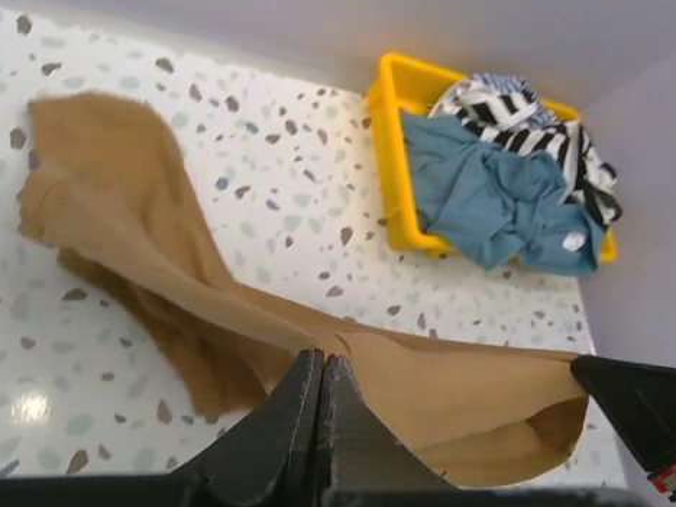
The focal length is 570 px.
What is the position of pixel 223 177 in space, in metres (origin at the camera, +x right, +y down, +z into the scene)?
(-0.117, -0.077, 0.585)

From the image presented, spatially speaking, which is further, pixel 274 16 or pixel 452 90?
pixel 452 90

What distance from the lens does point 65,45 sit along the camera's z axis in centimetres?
54.7

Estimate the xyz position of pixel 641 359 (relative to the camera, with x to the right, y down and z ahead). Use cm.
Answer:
(43.2, 15.1, 77.9)

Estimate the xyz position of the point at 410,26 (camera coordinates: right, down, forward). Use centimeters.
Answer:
(8.6, -26.6, 66.8)

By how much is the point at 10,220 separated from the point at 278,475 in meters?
0.48

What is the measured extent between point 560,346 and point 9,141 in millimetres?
684

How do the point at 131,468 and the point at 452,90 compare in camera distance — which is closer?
the point at 131,468

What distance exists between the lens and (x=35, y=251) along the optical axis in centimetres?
47.2

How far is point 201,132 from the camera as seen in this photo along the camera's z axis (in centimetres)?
58.9

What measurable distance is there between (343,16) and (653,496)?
75.4cm

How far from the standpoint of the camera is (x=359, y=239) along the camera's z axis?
64.7 centimetres

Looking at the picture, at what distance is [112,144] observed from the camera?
0.52 meters

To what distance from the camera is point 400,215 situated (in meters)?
0.63

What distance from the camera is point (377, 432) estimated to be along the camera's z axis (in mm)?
90

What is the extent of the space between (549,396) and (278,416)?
0.29m

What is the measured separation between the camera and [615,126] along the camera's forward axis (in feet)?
2.79

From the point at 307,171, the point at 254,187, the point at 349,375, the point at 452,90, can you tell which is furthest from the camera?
the point at 452,90

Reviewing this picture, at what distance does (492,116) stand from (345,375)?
679 mm

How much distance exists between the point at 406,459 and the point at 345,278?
1.772ft

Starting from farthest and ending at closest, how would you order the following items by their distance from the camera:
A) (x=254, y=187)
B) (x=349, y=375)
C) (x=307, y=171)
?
(x=307, y=171) > (x=254, y=187) > (x=349, y=375)

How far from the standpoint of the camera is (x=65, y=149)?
49.7 cm

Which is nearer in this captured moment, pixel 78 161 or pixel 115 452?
pixel 115 452
